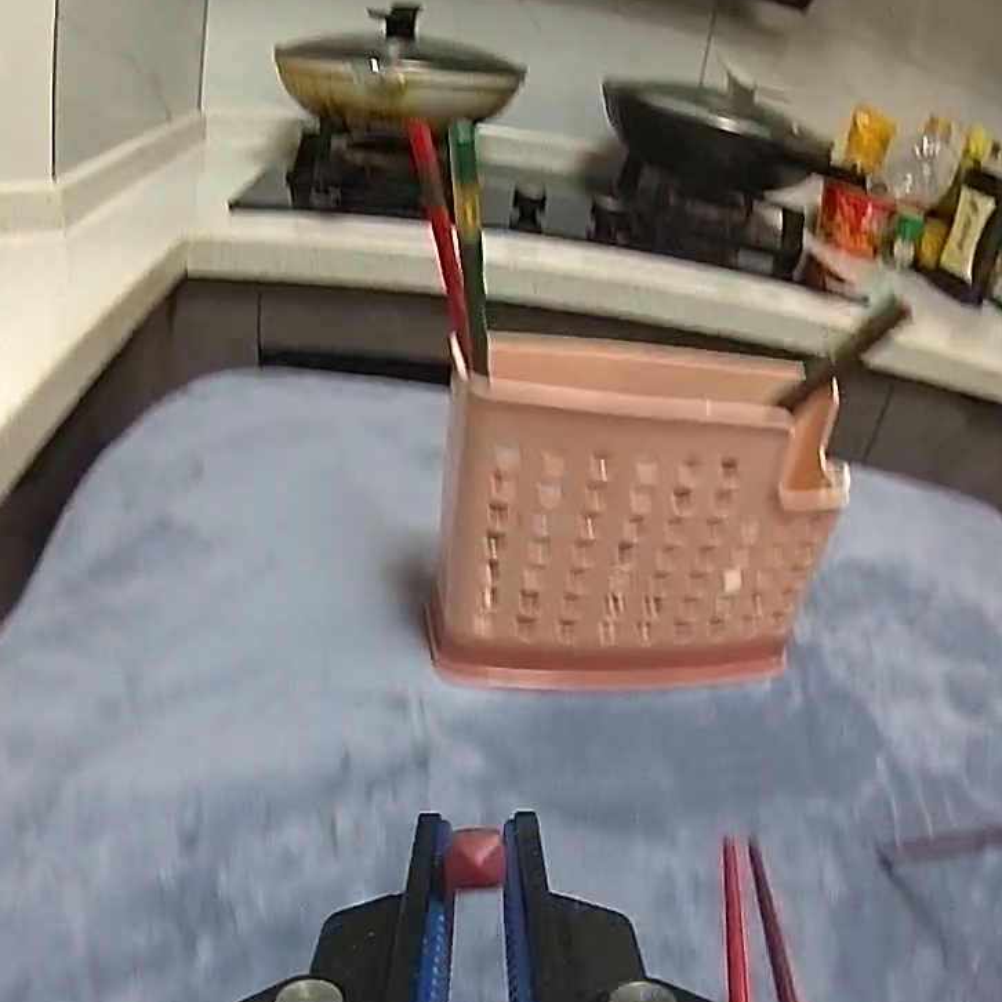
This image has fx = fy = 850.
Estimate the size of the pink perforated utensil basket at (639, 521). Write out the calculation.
Physical span ≈ 16.2 cm
Edges: (623, 687), (659, 347)
Apparent span = sqrt((659 - 623)^2 + (687 - 347)^2) = 342 px
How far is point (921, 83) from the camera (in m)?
1.112
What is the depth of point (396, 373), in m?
0.861
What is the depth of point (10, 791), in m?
0.307
